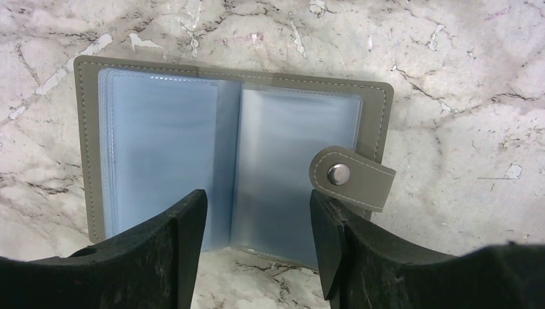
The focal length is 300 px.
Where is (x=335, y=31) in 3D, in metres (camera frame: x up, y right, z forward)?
(0.062, 0.032, 0.149)

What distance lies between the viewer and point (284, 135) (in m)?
0.15

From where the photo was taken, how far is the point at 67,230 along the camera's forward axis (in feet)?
0.66

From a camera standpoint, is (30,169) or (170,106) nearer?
(170,106)

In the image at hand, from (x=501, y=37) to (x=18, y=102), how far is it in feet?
0.90

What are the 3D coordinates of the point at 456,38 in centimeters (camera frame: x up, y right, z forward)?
(5.6, 8.8, 14.1)

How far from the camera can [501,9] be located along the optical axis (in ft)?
0.45

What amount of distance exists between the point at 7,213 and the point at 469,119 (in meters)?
0.30

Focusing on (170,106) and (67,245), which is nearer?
(170,106)

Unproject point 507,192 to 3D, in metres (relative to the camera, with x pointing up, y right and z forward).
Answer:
(-0.020, 0.123, 0.152)

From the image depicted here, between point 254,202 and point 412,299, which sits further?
point 254,202

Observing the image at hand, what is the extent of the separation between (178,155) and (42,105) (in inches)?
4.21

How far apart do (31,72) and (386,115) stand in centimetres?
21.1

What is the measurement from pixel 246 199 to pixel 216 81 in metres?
0.06

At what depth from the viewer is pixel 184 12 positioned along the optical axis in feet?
0.52

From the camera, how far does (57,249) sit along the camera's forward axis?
0.680 feet

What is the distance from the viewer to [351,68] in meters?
0.15

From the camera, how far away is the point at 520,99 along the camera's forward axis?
14.2 centimetres

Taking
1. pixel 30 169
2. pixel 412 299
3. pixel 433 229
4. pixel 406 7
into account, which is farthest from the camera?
pixel 30 169

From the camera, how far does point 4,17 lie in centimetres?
17.5

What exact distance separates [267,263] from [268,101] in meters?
0.10

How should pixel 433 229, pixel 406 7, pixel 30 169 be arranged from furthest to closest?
1. pixel 30 169
2. pixel 433 229
3. pixel 406 7

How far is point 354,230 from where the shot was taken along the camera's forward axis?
9.0 cm
